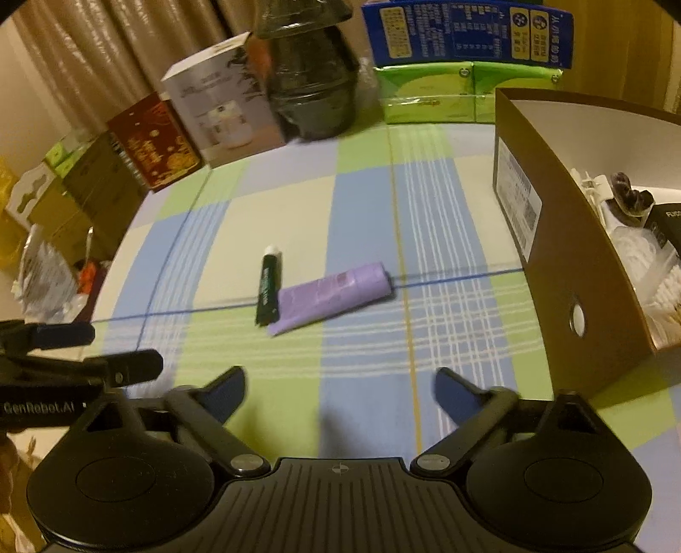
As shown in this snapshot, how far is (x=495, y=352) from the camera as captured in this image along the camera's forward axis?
206 mm

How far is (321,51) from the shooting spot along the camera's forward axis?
307 millimetres

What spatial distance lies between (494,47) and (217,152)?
16.37 inches

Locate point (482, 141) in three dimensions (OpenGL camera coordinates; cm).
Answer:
(17.9, 19.2, -33.8)

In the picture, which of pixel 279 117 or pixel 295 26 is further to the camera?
pixel 279 117

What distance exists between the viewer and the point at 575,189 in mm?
126

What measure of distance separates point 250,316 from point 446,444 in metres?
0.237

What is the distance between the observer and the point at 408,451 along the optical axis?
0.185 meters

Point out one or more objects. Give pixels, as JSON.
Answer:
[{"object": "black case", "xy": [664, 225]}, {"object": "dark hair clip", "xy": [629, 199]}]

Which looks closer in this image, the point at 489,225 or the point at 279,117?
the point at 489,225

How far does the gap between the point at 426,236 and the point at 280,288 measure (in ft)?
0.457

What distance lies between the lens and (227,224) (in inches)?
14.07

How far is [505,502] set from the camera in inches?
1.66

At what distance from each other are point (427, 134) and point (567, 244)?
286 millimetres

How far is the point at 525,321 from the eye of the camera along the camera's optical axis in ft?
0.696

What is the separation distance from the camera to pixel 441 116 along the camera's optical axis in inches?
14.39

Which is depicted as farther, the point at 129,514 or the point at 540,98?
the point at 540,98

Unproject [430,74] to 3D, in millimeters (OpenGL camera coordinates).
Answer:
(114, 274, -316)
